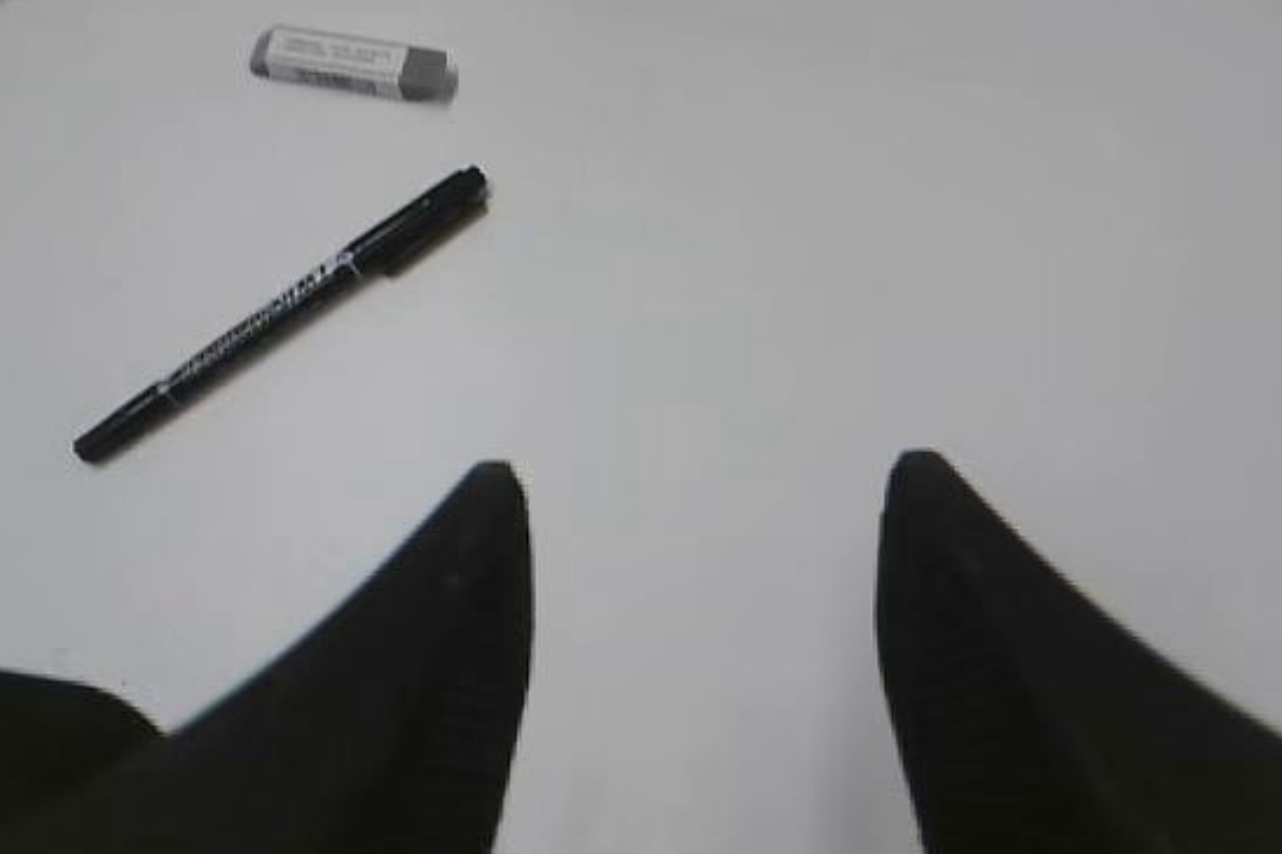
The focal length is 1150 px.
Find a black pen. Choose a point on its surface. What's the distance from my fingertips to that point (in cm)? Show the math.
Where the fingertips would meet: pixel (713, 546), depth ≈ 12.1 cm
Black pen: pixel (380, 253), depth ≈ 34.9 cm
Ahead = object depth − fingertip depth = 34.9 − 12.1 = 22.8 cm
Right of the fingertips ≈ -10.3 cm
Down from the fingertips ≈ -4.1 cm
Total distance = √(ahead² + right² + down²) = √(22.8² + (-10.3)² + (-4.1)²) = 25.4 cm
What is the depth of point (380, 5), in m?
0.395
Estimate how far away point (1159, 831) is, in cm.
6.1
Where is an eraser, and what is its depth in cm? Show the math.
Position in the image: (363, 66)
Edges: (255, 48), (447, 78)
Size in pixels = √((447 − 255)² + (78 − 48)²) = 194 px
Physical size ≈ 6.3 cm
Distance = focal length × physical size / size in pixels = 1150 × 6.3 / 194 = 37.3 cm
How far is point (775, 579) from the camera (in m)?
0.323
